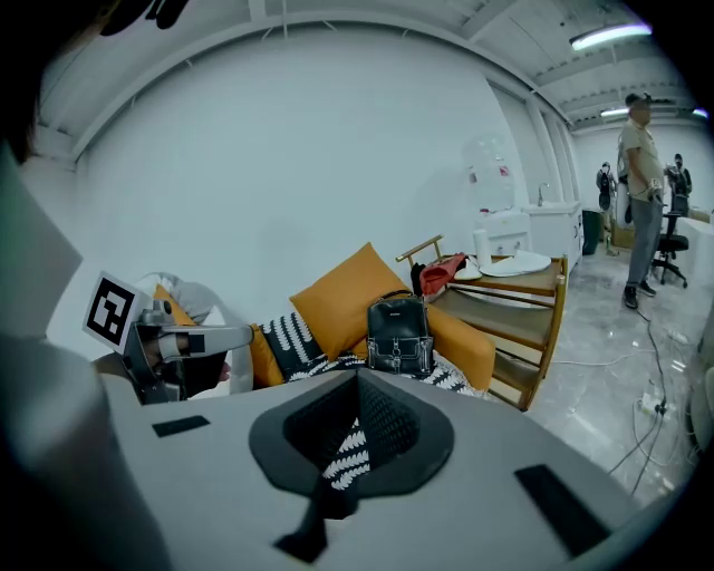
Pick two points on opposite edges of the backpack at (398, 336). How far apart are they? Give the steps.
Physical size ≈ 25.1 cm
Opposite edges: (367, 336), (431, 336)
Size in pixels = 431 − 367 = 64 px
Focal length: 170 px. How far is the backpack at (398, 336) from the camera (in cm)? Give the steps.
Distance = focal length × physical size ÷ size in pixels = 170 × 25.1 ÷ 64 = 66.7 cm
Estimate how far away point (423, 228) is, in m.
0.975
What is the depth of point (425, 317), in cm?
60.0
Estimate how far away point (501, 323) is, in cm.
58.9
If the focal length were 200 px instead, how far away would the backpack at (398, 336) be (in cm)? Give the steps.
Distance = focal length × physical size ÷ size in pixels = 200 × 25.1 ÷ 64 = 78.4 cm
